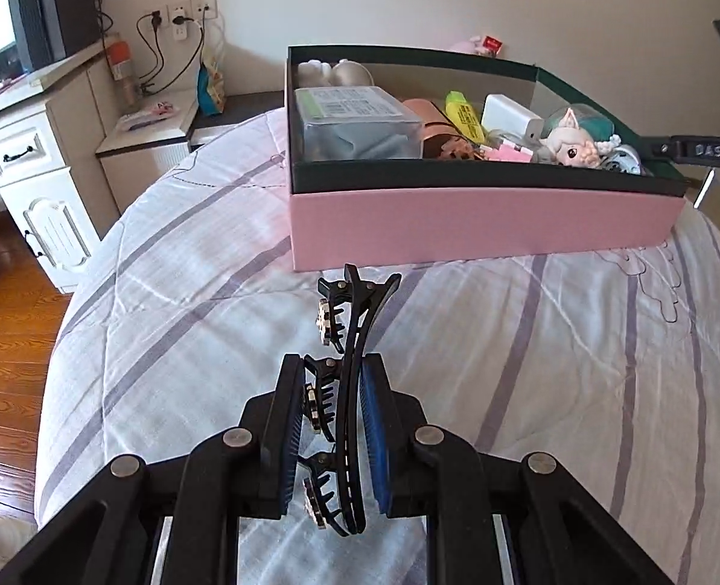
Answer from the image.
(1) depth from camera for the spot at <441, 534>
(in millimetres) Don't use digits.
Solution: Fifty-two millimetres.
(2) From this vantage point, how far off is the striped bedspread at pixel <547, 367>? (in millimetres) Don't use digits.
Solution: One hundred forty-eight millimetres.
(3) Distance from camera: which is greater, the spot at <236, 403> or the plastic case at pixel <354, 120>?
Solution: The plastic case at pixel <354, 120>.
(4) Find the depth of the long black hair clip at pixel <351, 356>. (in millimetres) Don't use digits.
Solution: One hundred eighteen millimetres.
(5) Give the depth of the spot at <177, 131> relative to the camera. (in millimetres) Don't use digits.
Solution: Eight hundred fifty-eight millimetres.
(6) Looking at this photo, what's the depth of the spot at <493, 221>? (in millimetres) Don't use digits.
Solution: One hundred seventy-five millimetres.
